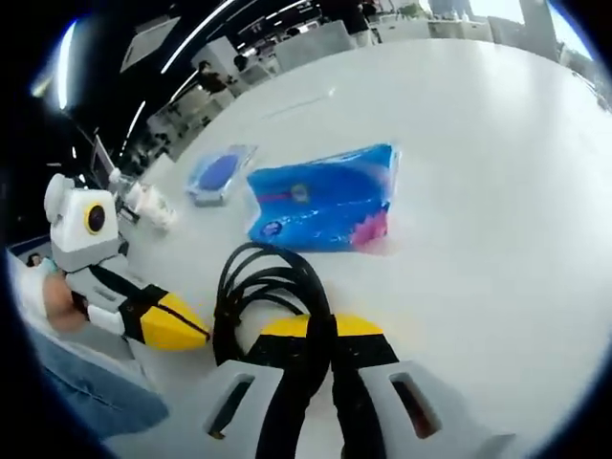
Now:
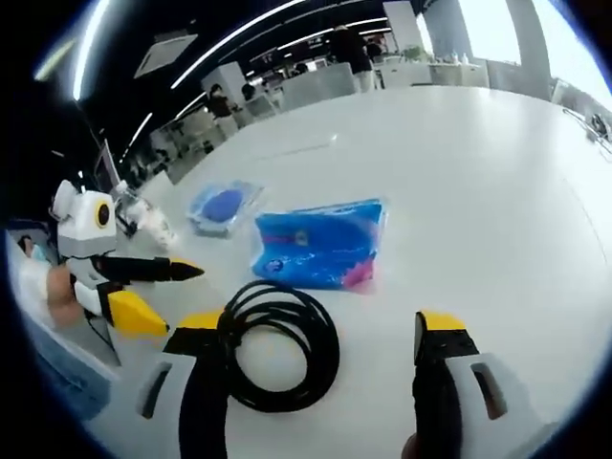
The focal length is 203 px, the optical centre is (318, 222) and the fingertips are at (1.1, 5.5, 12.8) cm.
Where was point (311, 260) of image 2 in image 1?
[313, 218]
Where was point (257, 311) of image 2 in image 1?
[253, 283]
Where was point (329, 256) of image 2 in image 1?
[334, 211]
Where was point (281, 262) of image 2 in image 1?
[280, 223]
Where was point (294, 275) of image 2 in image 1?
[294, 238]
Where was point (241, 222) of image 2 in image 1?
[236, 186]
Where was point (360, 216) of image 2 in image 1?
[368, 161]
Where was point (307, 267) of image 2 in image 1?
[309, 226]
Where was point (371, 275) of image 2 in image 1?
[385, 231]
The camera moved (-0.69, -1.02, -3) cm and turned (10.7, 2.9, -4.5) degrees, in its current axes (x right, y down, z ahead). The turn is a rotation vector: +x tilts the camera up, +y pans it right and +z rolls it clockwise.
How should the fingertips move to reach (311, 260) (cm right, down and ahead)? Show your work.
Same point in image 1: (313, 218)
Lens distortion: small
With the camera's turn undone = (313, 218) rotated by (-10.7, -2.9, 4.5) degrees = (301, 255)
Shift in x = 301 − 311 = -10 px
Pixels from centre = 301 − 318 = -17 px
Depth = (focal length × move right − pixels from centre × move ahead) / shift = (203 × (-0.69) − (-17) × (-3)) / (-10) = (-140.07 − 51) / (-10) = -191.07 / (-10) = 19.1 cm
Right of the camera = (x − centre x) × depth / focal length = (311 − 318) × 19.1 / 203 = -0.7 cm
Down from the camera = (y − centre y) × depth / focal length = (260 − 222) × 19.1 / 203 = 3.6 cm
From the fingertips = (right, down, depth) − fingertips = (-0.7, 3.6, 19.1) − (1.1, 5.5, 12.8) = (-1.8, -1.9, 6.3) cm
Between the fingers? no
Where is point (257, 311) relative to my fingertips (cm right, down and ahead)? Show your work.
Same point in image 1: (253, 283)
Lens distortion: too large to triangulate
Estimated depth ≈ 16.9 cm
Right of the camera ≈ -5.6 cm
Down from the camera ≈ 8.2 cm
From the fingertips = (right, down, depth) − fingertips = (-5.6, 8.2, 16.9) − (1.1, 5.5, 12.8) = (-6.7, 2.7, 4.1) cm
Between the fingers? no
